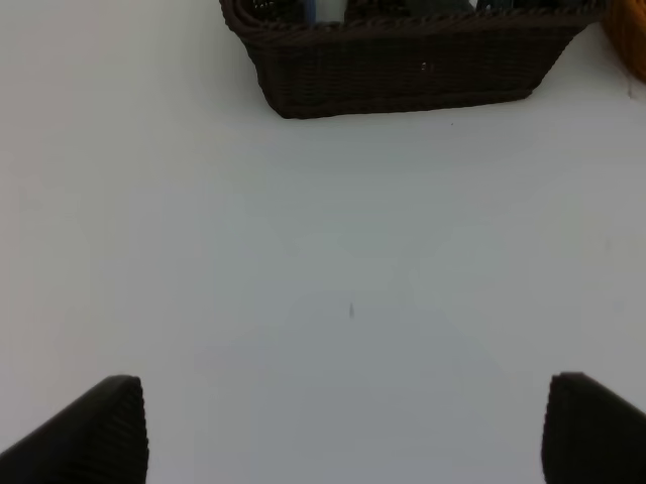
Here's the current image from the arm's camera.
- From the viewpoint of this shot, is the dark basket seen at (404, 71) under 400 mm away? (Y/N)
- N
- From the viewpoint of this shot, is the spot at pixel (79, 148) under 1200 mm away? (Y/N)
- Y
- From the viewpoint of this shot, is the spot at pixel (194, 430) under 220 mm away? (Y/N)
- N
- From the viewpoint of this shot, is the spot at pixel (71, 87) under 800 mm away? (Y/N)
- Y
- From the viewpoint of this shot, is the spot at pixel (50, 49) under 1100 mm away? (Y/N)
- Y
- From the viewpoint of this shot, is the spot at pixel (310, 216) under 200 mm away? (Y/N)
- N
